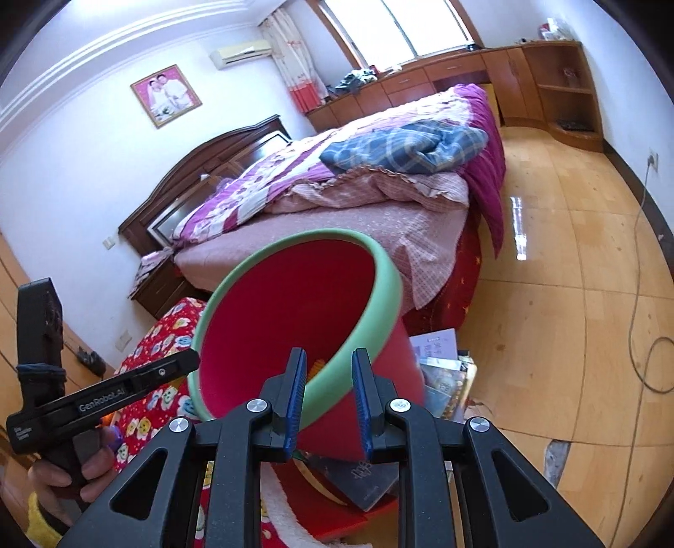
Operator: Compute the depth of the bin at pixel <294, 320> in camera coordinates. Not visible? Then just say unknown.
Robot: 14.4 inches
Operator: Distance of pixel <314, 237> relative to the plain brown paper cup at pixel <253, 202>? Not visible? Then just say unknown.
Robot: unknown
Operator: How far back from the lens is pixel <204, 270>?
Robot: 49.8 inches
